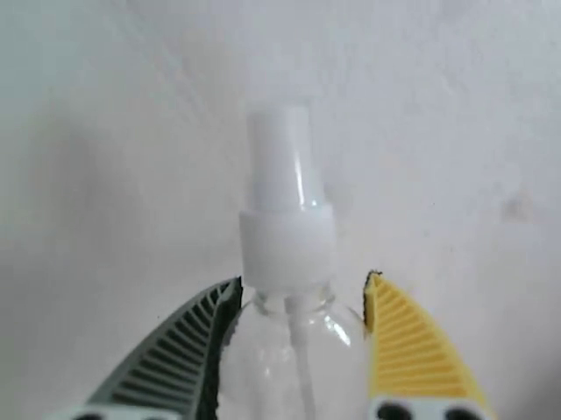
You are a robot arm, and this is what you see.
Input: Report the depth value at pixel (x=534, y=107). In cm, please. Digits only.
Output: 22.2
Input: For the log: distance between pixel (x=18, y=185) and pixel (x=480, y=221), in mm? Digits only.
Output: 215
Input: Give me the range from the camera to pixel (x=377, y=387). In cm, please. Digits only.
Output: 8.3
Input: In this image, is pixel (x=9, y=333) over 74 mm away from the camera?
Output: Yes
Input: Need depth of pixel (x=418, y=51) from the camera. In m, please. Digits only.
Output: 0.217
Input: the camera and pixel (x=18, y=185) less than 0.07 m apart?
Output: No
